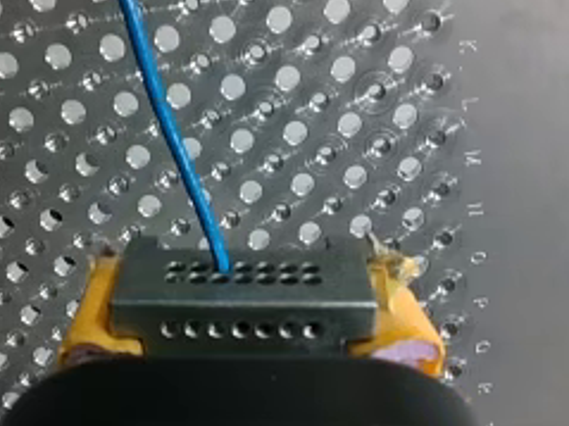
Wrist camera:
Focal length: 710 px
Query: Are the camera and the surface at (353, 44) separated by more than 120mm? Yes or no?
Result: Yes.
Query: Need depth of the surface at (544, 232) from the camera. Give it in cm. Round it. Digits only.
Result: 28
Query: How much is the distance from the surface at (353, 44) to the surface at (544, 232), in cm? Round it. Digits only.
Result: 10
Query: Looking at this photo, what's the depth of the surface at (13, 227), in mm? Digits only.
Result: 280
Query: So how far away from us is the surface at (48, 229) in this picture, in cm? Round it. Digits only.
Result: 28
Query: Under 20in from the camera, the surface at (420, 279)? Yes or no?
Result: Yes.
